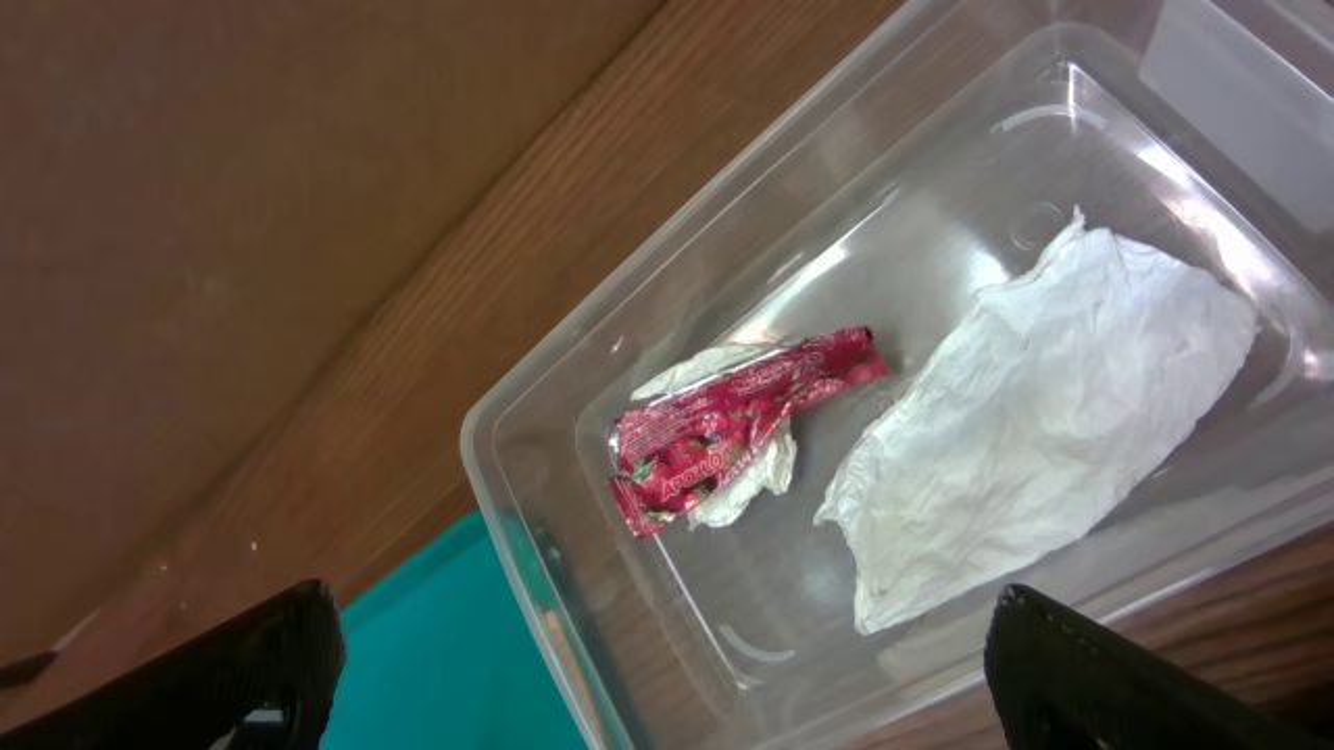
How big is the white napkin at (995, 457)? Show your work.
True size ≈ 18.4 cm
Edge pixels: (855, 609), (1178, 260)
Size in pixels = sqrt((1178 - 855)^2 + (609 - 260)^2) = 476 px
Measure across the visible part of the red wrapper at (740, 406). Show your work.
True size ≈ 13.3 cm
Edge pixels: (614, 490), (859, 327)
Size in pixels = sqrt((859 - 614)^2 + (490 - 327)^2) = 294 px
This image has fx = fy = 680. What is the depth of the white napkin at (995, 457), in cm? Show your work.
Depth = focal length * true size / size in pixels = 680 * 18.4 / 476 = 26.3 cm
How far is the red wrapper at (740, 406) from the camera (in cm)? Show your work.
Depth = focal length * true size / size in pixels = 680 * 13.3 / 294 = 30.8 cm
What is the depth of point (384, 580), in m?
0.485
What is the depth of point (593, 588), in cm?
39.8
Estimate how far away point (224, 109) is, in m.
0.327
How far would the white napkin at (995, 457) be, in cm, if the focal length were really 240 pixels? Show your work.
Depth = focal length * true size / size in pixels = 240 * 18.4 / 476 = 9.3 cm
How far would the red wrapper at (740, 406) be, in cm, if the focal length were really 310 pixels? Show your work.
Depth = focal length * true size / size in pixels = 310 * 13.3 / 294 = 14.0 cm
